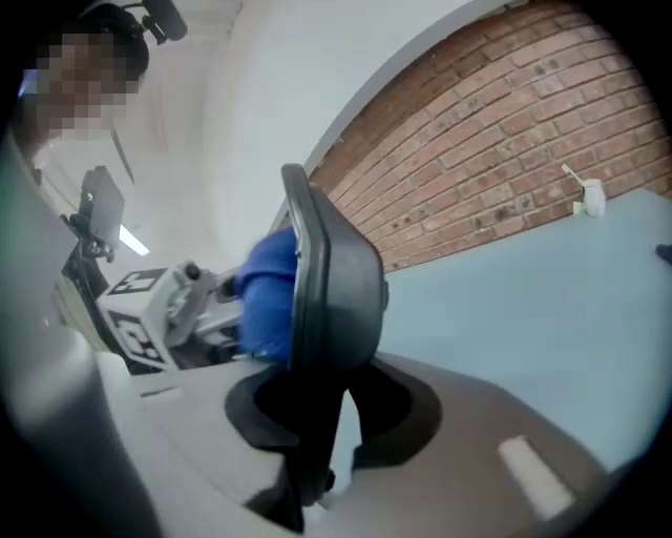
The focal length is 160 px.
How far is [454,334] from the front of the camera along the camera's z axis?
0.277 meters

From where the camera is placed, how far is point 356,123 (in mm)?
528

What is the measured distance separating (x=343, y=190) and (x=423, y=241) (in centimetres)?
45.0

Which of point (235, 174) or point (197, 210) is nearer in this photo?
point (235, 174)

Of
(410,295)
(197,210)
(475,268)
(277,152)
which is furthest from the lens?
(197,210)

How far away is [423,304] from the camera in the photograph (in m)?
0.433

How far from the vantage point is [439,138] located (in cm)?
39.4

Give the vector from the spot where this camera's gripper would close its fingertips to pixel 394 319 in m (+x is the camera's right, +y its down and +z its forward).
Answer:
(0.179, 0.110, 0.351)

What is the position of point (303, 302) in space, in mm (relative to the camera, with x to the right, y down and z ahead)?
(-15, 16, 68)

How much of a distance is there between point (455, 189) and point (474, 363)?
1.752 ft

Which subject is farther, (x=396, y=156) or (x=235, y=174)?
(x=235, y=174)

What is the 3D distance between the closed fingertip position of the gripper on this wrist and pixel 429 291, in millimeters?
471

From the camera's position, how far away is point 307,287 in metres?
0.069

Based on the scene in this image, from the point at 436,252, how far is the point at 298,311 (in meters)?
0.699

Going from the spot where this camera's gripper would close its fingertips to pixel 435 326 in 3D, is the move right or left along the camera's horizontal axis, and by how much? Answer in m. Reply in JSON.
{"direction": "right", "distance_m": 0.240}

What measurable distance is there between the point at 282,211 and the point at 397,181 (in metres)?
0.766

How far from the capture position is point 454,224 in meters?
0.512

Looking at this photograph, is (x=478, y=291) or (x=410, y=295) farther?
(x=410, y=295)

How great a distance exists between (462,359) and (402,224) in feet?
1.838

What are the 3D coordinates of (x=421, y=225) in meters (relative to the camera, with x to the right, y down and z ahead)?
(0.344, -0.169, 0.599)

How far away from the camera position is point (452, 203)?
0.482 metres

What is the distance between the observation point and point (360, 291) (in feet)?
0.244

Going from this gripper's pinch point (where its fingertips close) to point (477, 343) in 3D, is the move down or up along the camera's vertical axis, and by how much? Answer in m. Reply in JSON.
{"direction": "down", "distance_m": 0.089}

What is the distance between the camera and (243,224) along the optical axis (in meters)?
1.462

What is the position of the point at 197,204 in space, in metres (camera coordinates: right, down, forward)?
(-2.534, -1.127, 2.226)

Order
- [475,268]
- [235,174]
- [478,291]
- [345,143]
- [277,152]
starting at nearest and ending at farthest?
[478,291]
[475,268]
[345,143]
[277,152]
[235,174]

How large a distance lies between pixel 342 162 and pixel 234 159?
38.74 inches
